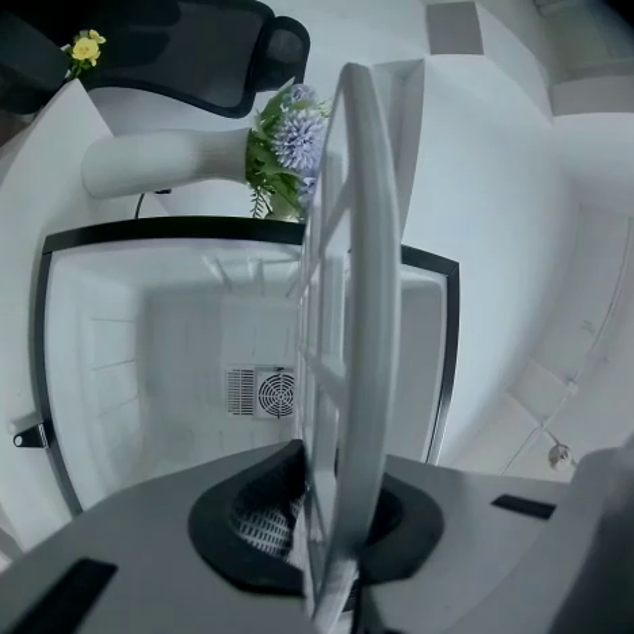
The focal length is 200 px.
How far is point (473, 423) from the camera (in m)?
1.201
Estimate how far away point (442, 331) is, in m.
0.187
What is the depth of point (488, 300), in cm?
79.9
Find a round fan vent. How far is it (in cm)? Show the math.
Location: (275, 393)
Edge pixels: (275, 371), (275, 416)
Size in pixels = 416 − 371 = 45 px
Real size ≈ 8.5 cm
Depth = focal length × real size / size in pixels = 200 × 8.5 / 45 = 37.8 cm
